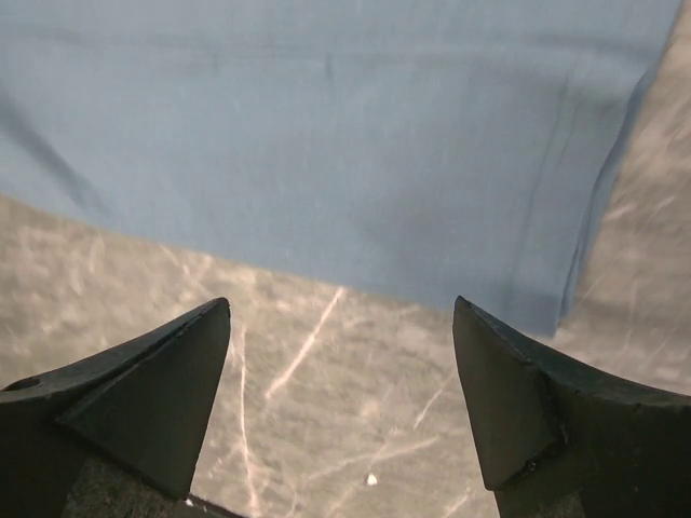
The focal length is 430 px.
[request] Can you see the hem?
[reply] yes
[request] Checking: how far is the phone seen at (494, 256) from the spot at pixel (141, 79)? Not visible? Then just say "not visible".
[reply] not visible
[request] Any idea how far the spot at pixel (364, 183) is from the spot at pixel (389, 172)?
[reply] about 1.4 cm
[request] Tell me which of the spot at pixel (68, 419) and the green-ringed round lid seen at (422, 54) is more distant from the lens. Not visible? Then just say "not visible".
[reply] not visible
